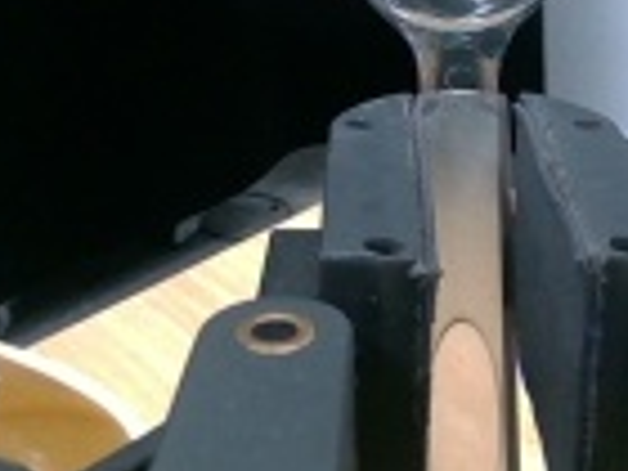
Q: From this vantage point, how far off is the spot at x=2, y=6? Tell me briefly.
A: 1.42 metres from the camera.
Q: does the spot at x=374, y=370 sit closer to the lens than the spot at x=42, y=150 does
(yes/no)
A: Yes.
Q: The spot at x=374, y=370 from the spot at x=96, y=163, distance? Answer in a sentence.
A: My estimate is 1.57 metres.
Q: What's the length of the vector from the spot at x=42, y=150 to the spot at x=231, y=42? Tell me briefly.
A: Around 0.38 metres.
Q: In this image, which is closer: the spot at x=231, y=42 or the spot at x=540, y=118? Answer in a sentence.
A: That would be the spot at x=540, y=118.
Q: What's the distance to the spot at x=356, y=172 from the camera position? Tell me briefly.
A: 0.09 metres from the camera.
